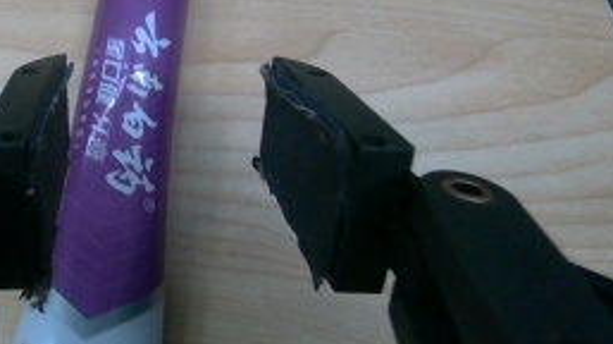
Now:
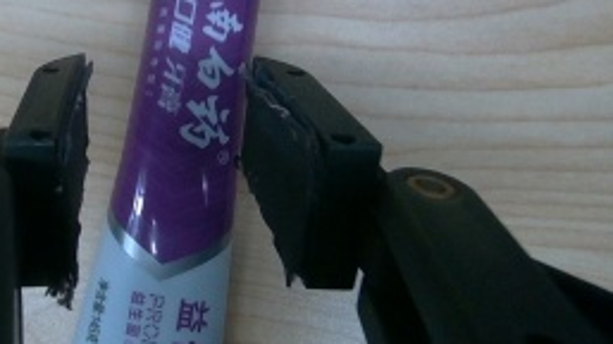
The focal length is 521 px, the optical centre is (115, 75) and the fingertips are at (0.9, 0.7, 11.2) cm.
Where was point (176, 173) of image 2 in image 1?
[102, 220]
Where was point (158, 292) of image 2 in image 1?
out of view
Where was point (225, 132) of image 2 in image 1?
[150, 180]
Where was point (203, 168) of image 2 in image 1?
[129, 215]
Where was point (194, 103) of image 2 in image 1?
[119, 152]
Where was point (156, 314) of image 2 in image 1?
out of view
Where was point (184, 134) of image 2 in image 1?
[111, 181]
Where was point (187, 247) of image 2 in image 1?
[114, 299]
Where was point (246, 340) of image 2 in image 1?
out of view
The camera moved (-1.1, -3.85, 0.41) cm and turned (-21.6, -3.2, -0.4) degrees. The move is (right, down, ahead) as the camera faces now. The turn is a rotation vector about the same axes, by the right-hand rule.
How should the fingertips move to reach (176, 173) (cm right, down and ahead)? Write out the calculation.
Match in image 1: (102, 220)
Lens distortion: small
Without the rotation = (102, 220) rotated by (21.6, 3.2, 0.4) degrees = (131, 20)
Parallax in y = 20 − 173 = -153 px
Pixels from centre = 20 − 75 = -55 px
Depth = (focal length × move down − pixels from centre × move ahead) / parallax = (521 × (-3.85) − (-55) × 0.41) / (-153) = (-2005.85 − (-22.55)) / (-153) = -1983.3 / (-153) = 13.0 cm
Right of the camera = (x − centre x) × depth / focal length = (176 − 115) × 13.0 / 521 = 1.5 cm
Down from the camera = (y − centre y) × depth / focal length = (173 − 75) × 13.0 / 521 = 2.4 cm
From the fingertips = (right, down, depth) − fingertips = (1.5, 2.4, 13.0) − (0.9, 0.7, 11.2) = (0.6, 1.7, 1.8) cm
If I closed now, would that point be between the fingertips? no
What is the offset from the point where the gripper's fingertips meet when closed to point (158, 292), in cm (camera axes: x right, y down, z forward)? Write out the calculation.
Match in image 1: out of view, so can't triangulate
Estimated depth ≈ 12.7 cm
Right of the camera = (x − centre x) × depth / focal length = (158 − 115) × 12.7 / 521 = 1.0 cm
Down from the camera = (y − centre y) × depth / focal length = (292 − 75) × 12.7 / 521 = 5.3 cm
From the fingertips = (right, down, depth) − fingertips = (1.0, 5.3, 12.7) − (0.9, 0.7, 11.2) = (0.1, 4.6, 1.5) cm
If I closed now, would that point be between the fingertips? no
